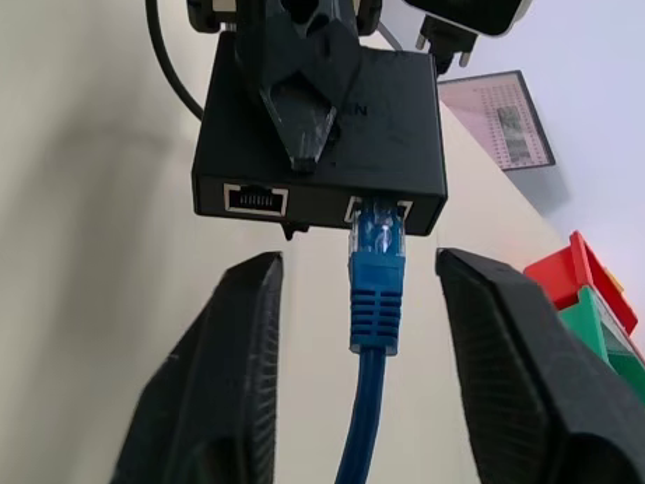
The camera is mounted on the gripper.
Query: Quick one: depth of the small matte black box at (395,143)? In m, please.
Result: Around 0.121 metres
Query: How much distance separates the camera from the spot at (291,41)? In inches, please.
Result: Around 4.5 inches
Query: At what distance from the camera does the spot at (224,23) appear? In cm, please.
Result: Around 18.3 centimetres
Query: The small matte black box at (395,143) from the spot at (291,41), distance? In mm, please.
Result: Around 31 millimetres
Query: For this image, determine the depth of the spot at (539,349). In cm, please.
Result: Around 6.8 centimetres
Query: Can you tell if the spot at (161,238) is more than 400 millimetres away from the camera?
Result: No
